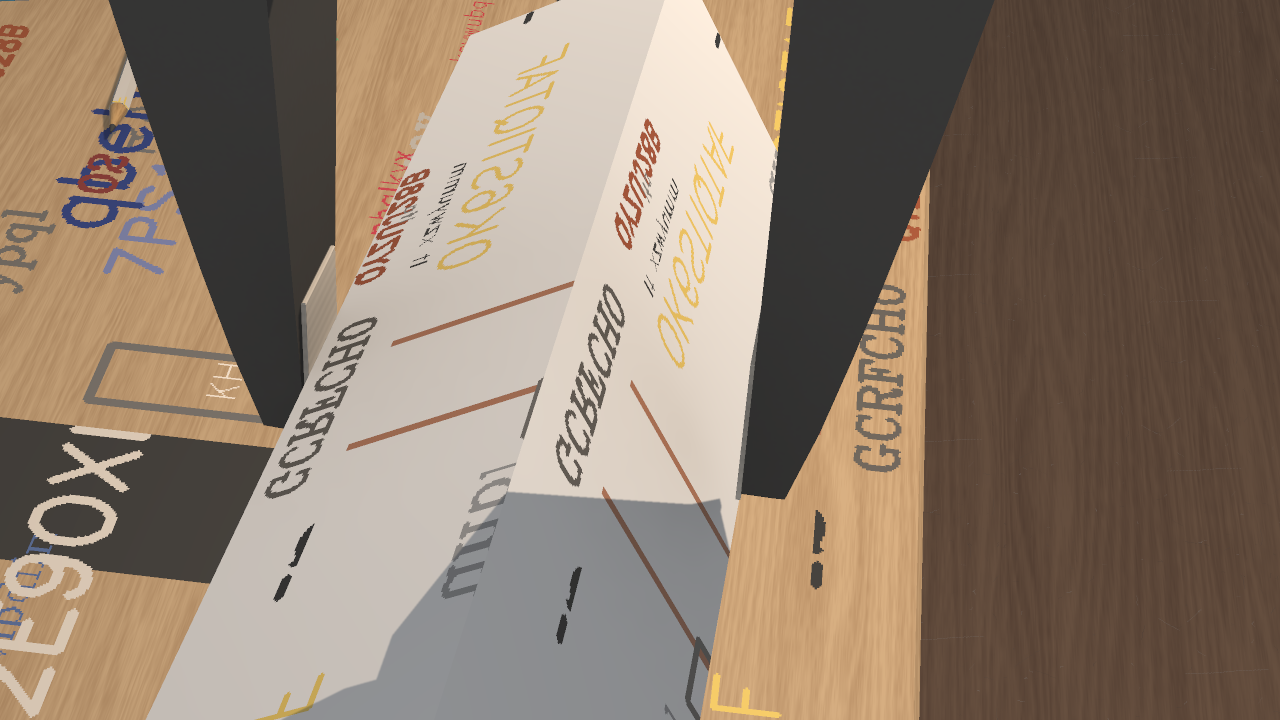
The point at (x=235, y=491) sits 745 mm from the camera.
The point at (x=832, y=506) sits 753 mm from the camera.
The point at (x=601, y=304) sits 270 mm from the camera.
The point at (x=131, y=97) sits 903 mm from the camera.
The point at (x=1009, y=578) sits 1680 mm from the camera.
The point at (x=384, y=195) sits 871 mm from the camera.
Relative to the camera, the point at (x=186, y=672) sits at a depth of 230 mm.
